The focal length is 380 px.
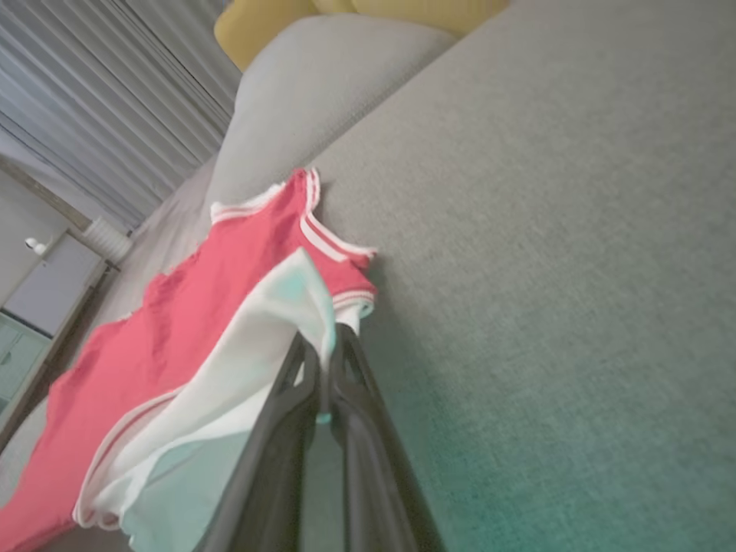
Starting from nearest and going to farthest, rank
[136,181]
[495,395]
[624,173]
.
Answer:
[495,395] < [624,173] < [136,181]

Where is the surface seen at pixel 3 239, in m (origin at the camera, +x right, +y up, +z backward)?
(-2.670, 0.285, -2.446)

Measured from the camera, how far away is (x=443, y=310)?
0.18 meters

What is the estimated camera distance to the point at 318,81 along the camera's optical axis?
705mm

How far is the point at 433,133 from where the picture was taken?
283 millimetres

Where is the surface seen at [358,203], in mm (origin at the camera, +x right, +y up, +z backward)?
(-8, 51, -276)

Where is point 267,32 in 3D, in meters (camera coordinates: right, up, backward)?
(-0.647, 1.556, -2.455)

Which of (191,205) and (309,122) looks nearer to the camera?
(309,122)

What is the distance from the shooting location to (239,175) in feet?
2.20

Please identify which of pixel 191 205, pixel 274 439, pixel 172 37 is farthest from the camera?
pixel 172 37

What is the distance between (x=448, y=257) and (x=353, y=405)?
0.13m

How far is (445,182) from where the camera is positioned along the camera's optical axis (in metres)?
0.23

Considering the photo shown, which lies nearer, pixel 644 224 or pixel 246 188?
pixel 644 224

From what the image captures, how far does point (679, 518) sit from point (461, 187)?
0.17m

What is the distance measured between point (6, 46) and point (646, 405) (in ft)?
14.49

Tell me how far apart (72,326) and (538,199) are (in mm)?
3303

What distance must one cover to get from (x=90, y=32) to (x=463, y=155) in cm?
393.5

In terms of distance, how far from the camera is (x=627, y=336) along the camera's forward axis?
134 millimetres

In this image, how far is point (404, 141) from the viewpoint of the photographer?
301 millimetres

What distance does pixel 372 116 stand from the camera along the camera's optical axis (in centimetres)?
39.2

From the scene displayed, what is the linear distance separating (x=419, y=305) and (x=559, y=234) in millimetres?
65

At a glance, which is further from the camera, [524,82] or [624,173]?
[524,82]

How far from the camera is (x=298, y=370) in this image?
0.292ft
